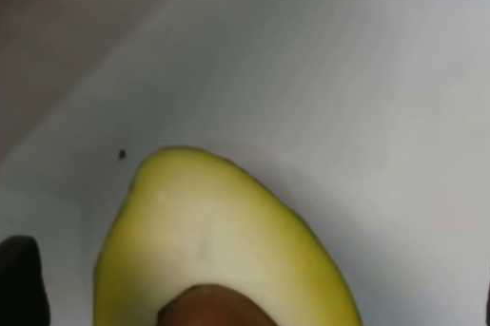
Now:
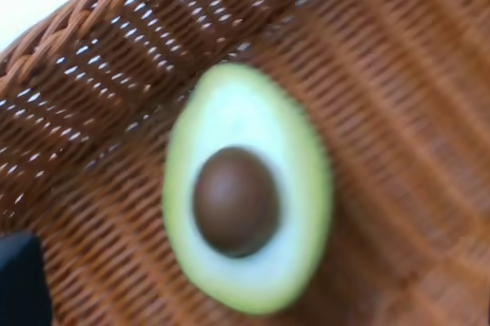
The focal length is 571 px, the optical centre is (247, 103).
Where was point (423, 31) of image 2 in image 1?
out of view
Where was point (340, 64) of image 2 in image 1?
out of view
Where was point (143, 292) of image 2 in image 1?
out of view
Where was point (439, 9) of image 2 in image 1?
out of view
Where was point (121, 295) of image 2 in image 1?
out of view
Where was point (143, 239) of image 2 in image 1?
out of view
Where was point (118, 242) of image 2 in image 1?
out of view
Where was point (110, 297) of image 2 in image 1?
out of view
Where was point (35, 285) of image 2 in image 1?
on the gripper
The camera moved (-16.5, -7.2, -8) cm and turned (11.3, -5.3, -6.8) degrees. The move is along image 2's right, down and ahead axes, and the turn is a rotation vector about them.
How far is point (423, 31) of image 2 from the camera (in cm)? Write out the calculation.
Same point in image 1: out of view, so can't triangulate
Depth by eye ≈ 24.2 cm
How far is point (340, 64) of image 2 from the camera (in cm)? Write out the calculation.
Same point in image 1: out of view, so can't triangulate
Depth by eye ≈ 24.2 cm
